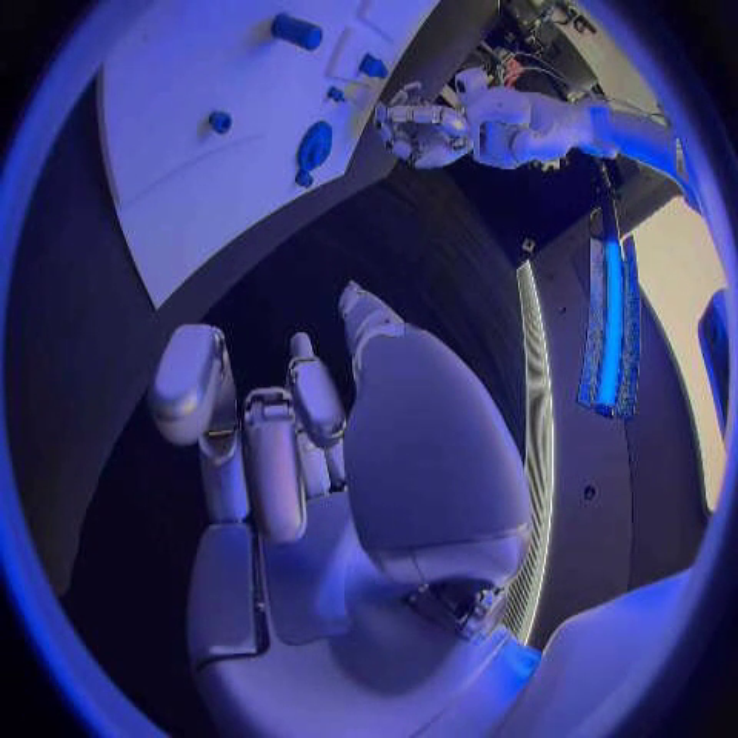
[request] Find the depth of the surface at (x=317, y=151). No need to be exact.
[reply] 0.21 m
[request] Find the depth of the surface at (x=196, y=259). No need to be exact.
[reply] 0.17 m
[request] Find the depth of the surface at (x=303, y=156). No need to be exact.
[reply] 0.20 m
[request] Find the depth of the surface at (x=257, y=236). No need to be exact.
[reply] 0.27 m
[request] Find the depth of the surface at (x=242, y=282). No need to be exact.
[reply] 0.31 m
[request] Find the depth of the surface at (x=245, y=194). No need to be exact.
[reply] 0.18 m
